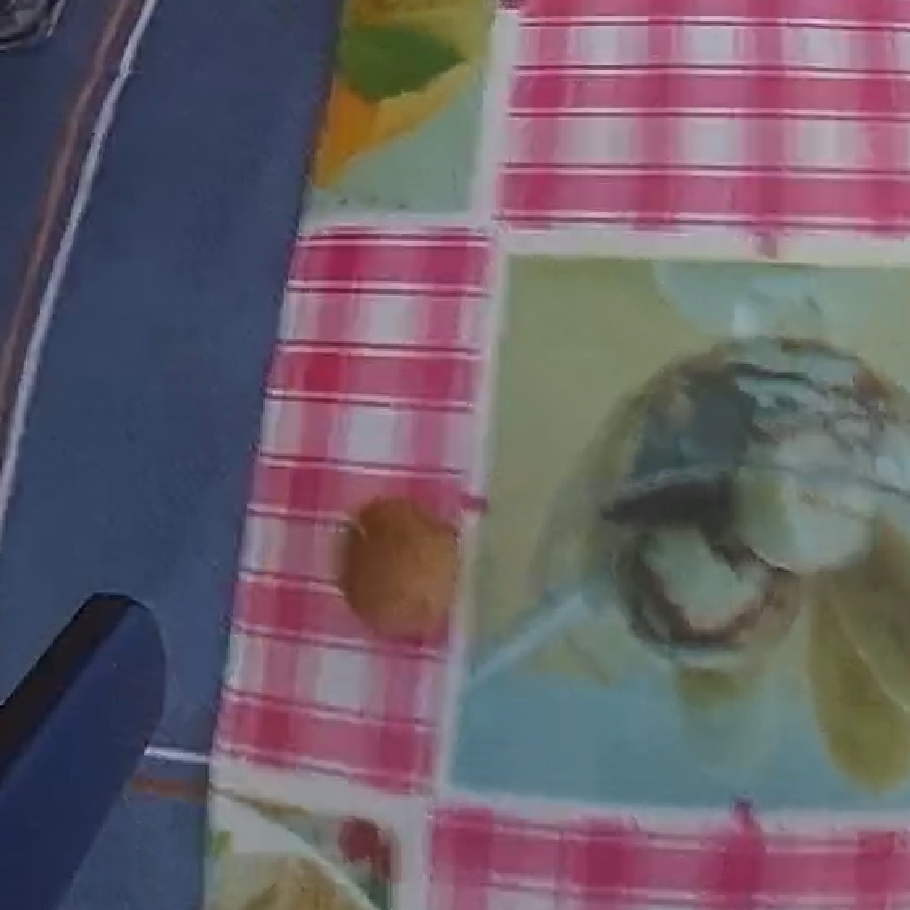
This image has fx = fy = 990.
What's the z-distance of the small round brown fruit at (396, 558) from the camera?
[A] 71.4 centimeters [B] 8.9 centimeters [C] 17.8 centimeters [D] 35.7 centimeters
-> C
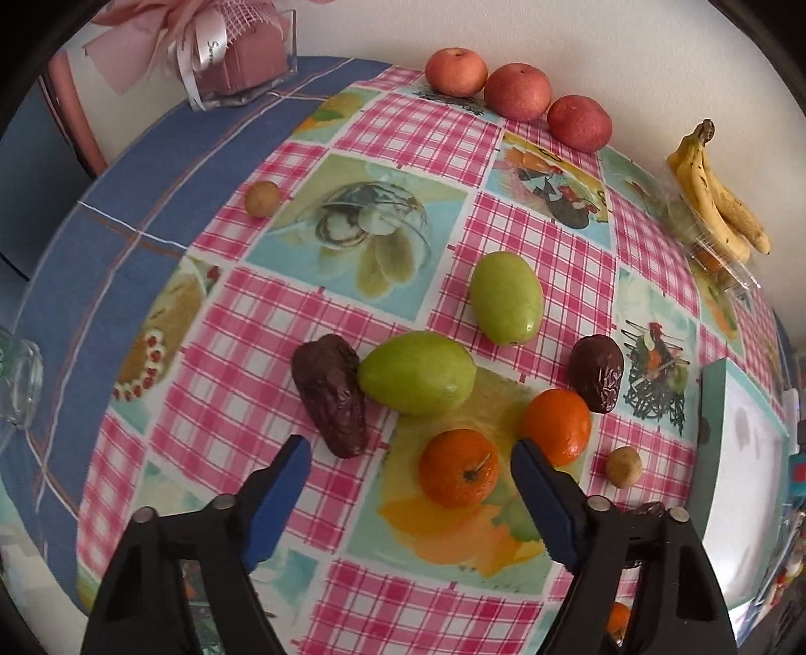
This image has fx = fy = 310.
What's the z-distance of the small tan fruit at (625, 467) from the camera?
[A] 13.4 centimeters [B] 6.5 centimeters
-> A
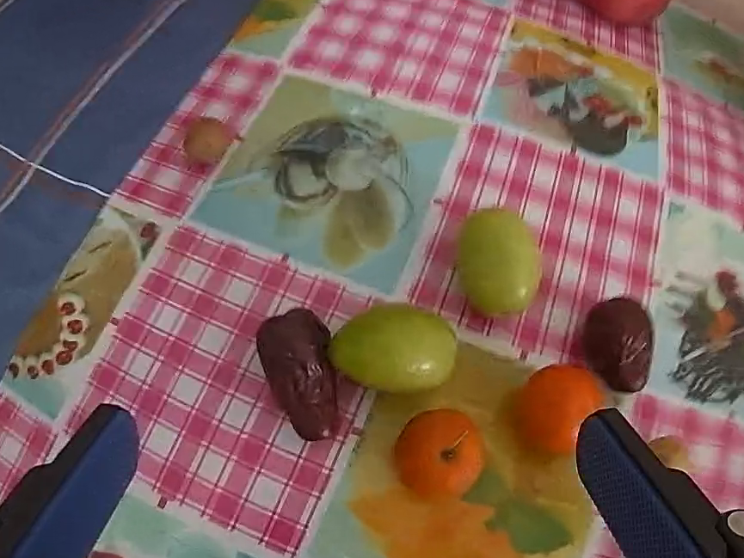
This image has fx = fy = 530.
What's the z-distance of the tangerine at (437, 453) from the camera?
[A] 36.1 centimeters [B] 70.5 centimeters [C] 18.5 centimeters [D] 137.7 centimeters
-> C
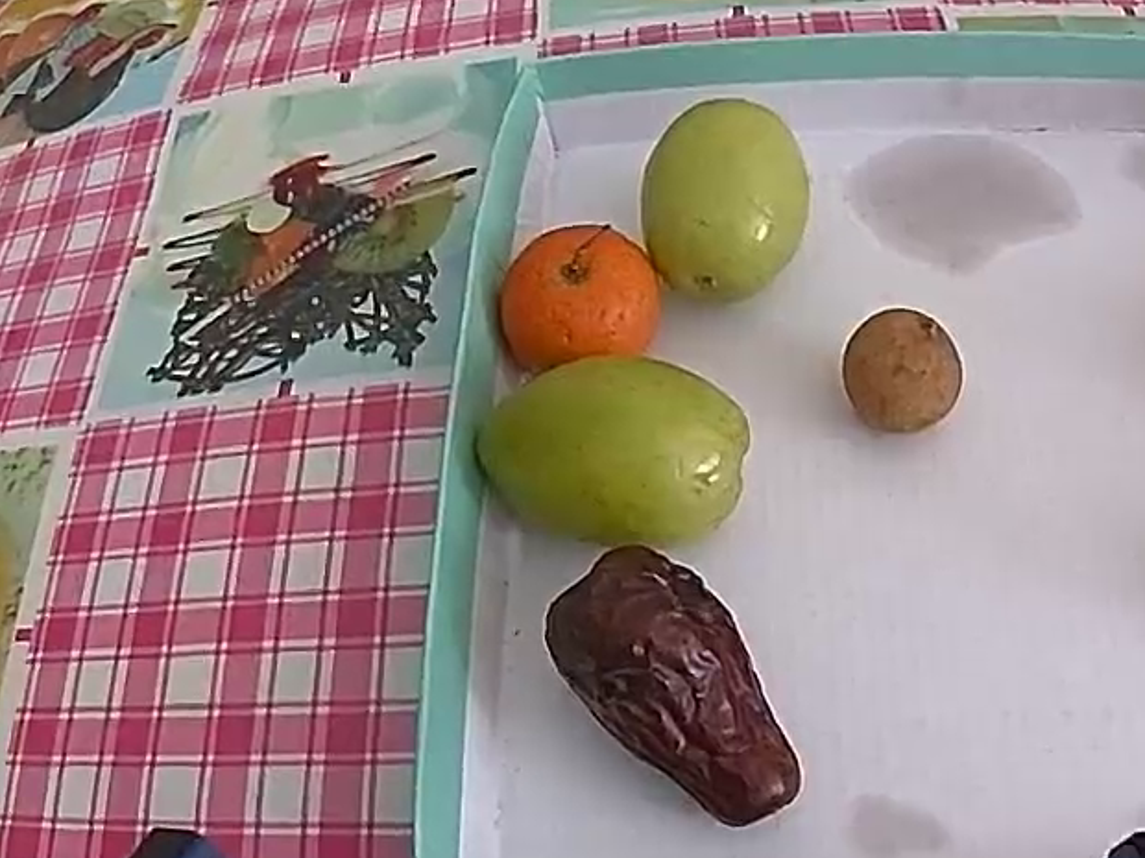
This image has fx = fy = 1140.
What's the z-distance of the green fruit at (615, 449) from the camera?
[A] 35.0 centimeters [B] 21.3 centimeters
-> B
